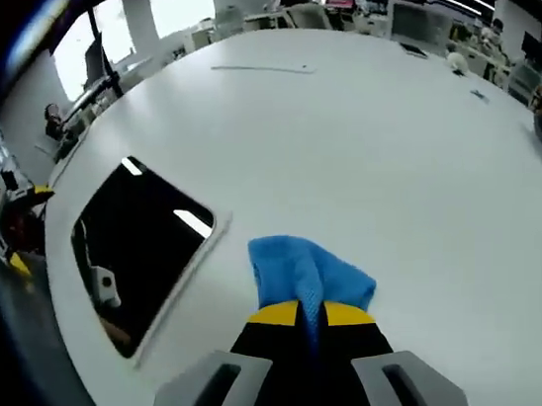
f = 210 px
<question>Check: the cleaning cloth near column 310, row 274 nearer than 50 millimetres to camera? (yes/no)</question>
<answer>no</answer>
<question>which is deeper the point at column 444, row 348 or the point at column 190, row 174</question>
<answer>the point at column 190, row 174</answer>
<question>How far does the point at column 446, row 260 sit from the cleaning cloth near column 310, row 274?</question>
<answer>~112 millimetres</answer>
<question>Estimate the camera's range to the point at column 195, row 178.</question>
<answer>~207 millimetres</answer>
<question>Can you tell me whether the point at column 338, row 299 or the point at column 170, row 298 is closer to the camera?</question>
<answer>the point at column 338, row 299</answer>
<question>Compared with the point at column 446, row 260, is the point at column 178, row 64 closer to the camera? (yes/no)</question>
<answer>no</answer>
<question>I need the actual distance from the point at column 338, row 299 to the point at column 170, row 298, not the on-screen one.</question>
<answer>~119 millimetres</answer>
